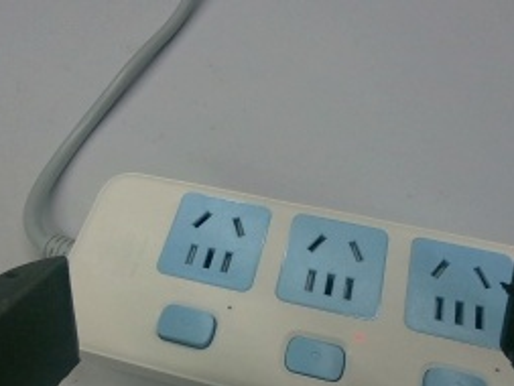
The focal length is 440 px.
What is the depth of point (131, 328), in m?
0.144
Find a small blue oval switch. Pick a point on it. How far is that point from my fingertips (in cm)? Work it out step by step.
Where the fingertips would meet: pixel (284, 269), depth: about 11.2 cm
Small blue oval switch: pixel (185, 324), depth: about 14.2 cm
Forward = object depth - fingertip depth = 14.2 - 11.2 = 3.0 cm
Right of the fingertips: about -2.9 cm
Down from the fingertips: about 1.9 cm
Total distance = sqrt(forward^2 + right^2 + down^2) = sqrt(3.0^2 + (-2.9)^2 + 1.9^2) = 4.6 cm
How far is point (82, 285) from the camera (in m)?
0.152
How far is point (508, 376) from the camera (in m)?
0.132
